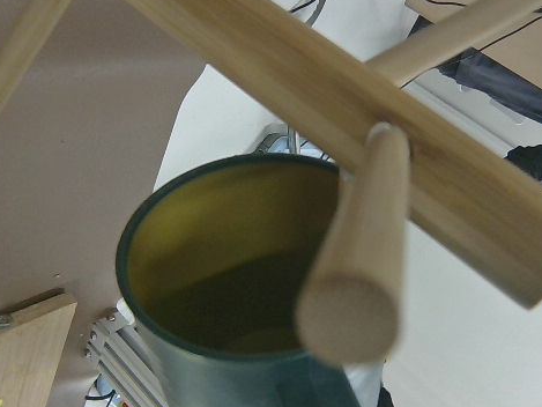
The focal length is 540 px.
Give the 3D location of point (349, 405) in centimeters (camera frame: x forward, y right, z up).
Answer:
(11.2, 1.6, -4.2)

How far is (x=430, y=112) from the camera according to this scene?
133mm

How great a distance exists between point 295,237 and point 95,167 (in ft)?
0.976

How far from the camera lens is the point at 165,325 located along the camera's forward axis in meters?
0.175

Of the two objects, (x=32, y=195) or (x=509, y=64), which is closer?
(x=32, y=195)

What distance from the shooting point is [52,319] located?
1.674 ft

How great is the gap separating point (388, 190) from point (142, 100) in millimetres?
368

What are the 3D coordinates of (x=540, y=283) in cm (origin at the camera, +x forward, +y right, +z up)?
(11.7, 6.0, -1.8)

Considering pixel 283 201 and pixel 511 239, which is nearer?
pixel 511 239

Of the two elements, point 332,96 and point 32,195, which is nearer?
point 332,96

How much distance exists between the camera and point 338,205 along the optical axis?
6.99 inches

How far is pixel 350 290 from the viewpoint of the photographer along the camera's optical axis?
0.227 feet

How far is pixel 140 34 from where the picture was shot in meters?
0.383

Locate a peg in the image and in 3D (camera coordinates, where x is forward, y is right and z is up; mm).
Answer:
(357, 253), at (72, 12, -7)

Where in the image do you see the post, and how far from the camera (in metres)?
[311, 93], 0.139 metres

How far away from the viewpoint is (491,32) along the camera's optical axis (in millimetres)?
159

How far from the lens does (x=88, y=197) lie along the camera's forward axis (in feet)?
1.505

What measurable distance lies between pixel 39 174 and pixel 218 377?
1.062 ft

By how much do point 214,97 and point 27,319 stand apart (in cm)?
34.3
